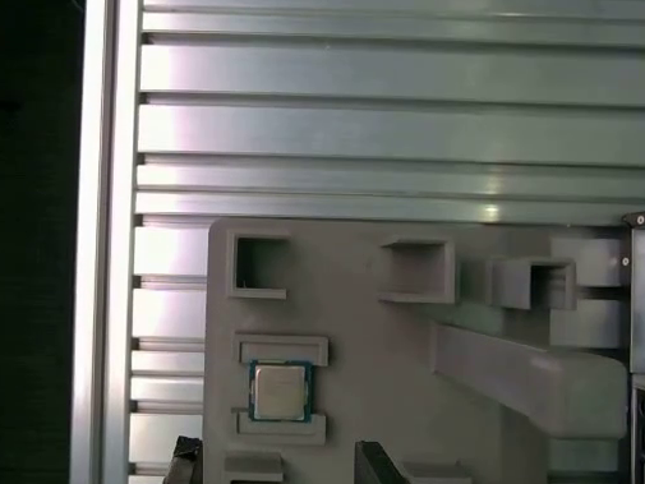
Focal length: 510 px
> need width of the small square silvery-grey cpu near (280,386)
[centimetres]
3.5 cm
